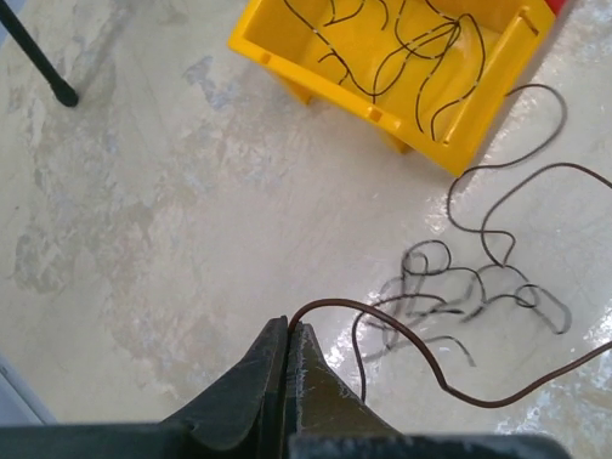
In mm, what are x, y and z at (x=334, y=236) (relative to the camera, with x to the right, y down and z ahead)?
(23, 6, 373)

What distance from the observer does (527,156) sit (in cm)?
33.0

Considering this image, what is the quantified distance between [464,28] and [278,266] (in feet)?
0.742

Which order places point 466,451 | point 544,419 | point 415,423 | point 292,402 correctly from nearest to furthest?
point 466,451 → point 292,402 → point 544,419 → point 415,423

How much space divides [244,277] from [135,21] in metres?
0.277

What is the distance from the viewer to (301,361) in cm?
10.7

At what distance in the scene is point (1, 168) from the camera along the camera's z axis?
51.4 centimetres

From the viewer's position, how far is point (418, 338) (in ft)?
1.118

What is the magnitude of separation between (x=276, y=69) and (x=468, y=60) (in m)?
0.142

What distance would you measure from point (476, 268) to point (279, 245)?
15.4 cm

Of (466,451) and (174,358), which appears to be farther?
(174,358)

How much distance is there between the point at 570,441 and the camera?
29.9 cm

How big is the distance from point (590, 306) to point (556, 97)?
14.5cm

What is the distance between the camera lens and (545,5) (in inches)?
11.81

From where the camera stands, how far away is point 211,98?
428 mm

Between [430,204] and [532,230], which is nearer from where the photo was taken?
[532,230]

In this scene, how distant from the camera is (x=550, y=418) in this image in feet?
1.000

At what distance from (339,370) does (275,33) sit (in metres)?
0.258

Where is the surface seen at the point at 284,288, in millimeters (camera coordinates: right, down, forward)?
(-17, 48, 383)

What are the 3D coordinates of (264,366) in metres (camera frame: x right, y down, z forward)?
(-0.009, 0.030, 0.103)

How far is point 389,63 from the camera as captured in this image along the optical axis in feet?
1.210

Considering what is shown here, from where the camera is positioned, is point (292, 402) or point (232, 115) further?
point (232, 115)

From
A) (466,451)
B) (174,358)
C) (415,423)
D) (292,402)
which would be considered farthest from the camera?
(174,358)
